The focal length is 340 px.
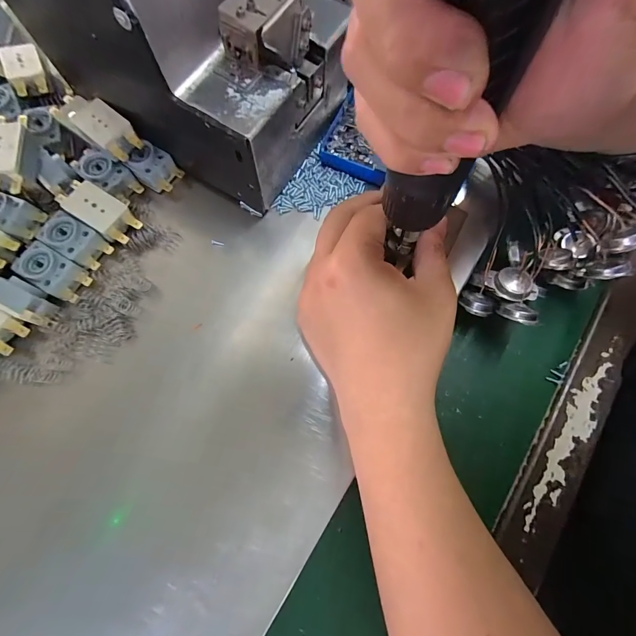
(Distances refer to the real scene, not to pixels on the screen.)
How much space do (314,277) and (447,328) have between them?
7.7 cm

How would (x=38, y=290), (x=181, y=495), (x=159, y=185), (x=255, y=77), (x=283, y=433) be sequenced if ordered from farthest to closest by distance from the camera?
(x=283, y=433)
(x=181, y=495)
(x=159, y=185)
(x=38, y=290)
(x=255, y=77)

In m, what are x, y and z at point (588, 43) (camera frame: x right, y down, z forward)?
(0.068, -0.069, 0.085)

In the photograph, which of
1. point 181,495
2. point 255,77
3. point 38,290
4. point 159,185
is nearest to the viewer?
point 255,77

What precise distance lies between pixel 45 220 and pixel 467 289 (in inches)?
12.57

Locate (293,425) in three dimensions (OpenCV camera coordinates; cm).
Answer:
(-3.9, 17.3, 54.2)

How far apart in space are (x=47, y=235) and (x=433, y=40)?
269 millimetres

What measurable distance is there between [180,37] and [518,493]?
355 mm

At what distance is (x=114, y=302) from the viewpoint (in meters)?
0.24

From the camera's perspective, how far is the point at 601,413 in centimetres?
24.8

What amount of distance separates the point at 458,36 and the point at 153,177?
243mm

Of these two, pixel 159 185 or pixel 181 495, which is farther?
pixel 181 495

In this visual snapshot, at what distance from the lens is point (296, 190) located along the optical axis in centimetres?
27.2

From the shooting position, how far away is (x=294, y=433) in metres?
0.54

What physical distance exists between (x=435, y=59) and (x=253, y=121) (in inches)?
5.50

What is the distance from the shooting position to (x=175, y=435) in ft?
1.60

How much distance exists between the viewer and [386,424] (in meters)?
0.17

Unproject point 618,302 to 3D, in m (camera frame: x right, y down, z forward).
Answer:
(0.236, -0.012, 0.265)

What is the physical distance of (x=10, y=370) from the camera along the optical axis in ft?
0.73

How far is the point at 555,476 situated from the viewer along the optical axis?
0.24 m

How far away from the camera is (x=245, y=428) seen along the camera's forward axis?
0.52 meters

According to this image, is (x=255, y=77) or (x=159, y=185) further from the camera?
(x=159, y=185)

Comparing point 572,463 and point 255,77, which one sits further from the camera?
point 572,463
